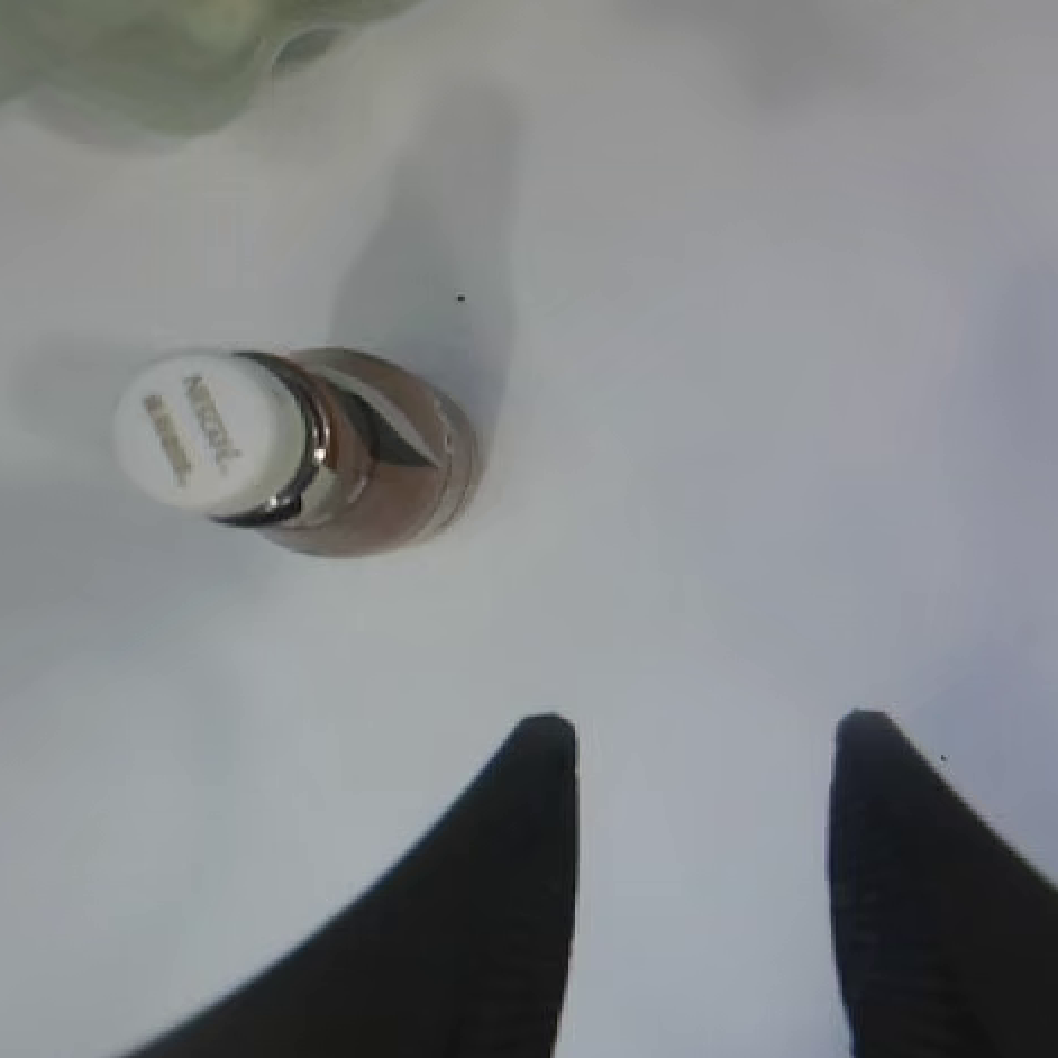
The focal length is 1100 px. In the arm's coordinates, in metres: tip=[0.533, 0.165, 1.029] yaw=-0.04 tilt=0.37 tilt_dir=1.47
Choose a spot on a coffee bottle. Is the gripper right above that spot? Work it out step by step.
Coffee bottle: at (338, 445)
Going straight down, the gripper lands at: (678, 597)
Error right in the image ≈ -0.076 m
Error up in the image ≈ 0.043 m
Image right, in the arm's axes = (cos(yaw), sin(yaw)) = (cos(-0.04), sin(-0.04)) = (0.999, -0.040)
Image up, in the arm's axes = (-sin(yaw), cos(yaw)) = (0.040, 0.999)
Move = error right × image right + error up × image up = -0.076 × (0.999, -0.040) + 0.043 × (0.040, 0.999) = (-0.074, 0.046) m
Goal = tip + move = (0.533, 0.165) + (-0.074, 0.046) = (0.459, 0.211) m
Length of the move = √((-0.074)² + 0.046²) = 0.087 m
Lined up (within 0.02 m)? 0.087 ≥ 0.02, so no
